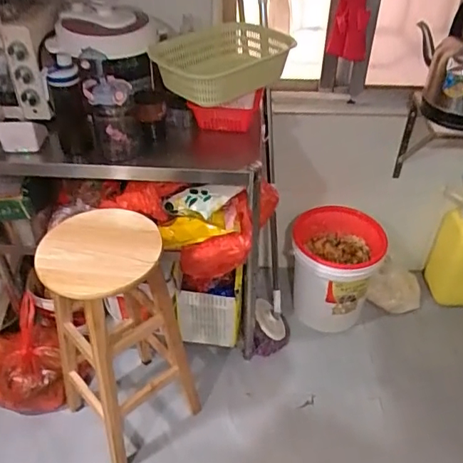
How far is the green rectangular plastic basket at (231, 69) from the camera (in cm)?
128.8
